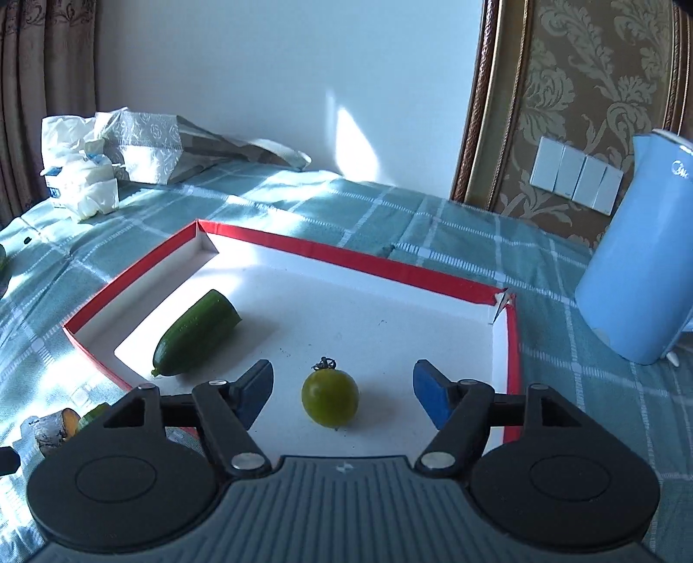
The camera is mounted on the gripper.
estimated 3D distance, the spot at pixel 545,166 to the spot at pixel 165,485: 59.4 centimeters
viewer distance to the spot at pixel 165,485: 4.4 centimeters
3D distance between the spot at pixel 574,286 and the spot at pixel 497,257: 11.3 centimeters
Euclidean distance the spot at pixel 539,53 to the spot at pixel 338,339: 53.0 centimeters
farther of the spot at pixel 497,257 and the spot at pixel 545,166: The spot at pixel 545,166
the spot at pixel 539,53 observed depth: 34.3 centimeters
